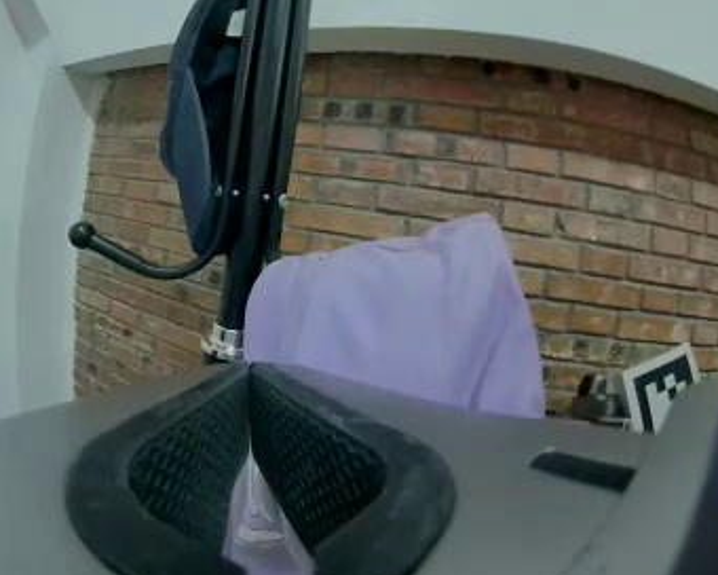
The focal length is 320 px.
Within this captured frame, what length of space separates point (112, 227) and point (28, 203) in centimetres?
25.1

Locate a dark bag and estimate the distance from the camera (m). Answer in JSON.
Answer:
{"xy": [197, 108], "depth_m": 0.172}

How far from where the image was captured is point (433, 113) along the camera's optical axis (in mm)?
600

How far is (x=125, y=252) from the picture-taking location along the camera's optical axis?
0.195 meters

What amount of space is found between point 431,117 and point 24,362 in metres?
1.252

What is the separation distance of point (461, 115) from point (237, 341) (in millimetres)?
600

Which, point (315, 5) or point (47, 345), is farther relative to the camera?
point (47, 345)

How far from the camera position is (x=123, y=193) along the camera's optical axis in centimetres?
66.8

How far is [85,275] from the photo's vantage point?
72.1 centimetres

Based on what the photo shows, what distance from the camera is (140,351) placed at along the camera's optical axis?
2.434ft

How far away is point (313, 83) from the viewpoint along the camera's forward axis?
1.959 feet

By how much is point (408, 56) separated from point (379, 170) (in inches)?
9.95

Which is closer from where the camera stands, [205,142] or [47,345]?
[205,142]

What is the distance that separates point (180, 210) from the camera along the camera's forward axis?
666 mm

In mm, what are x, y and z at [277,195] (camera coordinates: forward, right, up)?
(227, -58, 68)

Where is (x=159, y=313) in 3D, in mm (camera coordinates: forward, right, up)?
(716, -495, -89)

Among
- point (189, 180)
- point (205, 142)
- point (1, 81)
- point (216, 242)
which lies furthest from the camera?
point (1, 81)

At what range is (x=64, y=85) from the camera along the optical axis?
19.44 inches
